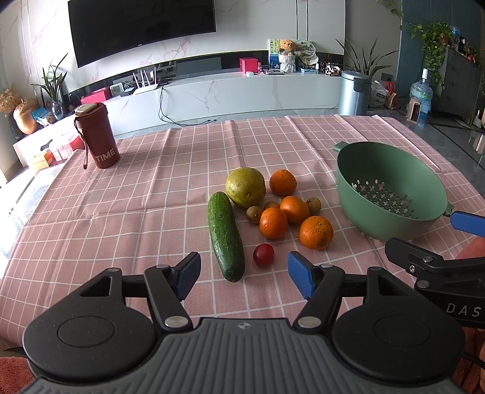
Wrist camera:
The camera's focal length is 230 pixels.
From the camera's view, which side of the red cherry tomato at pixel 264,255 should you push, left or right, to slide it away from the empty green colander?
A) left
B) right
B
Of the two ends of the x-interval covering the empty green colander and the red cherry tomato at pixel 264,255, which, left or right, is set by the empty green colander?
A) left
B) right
B
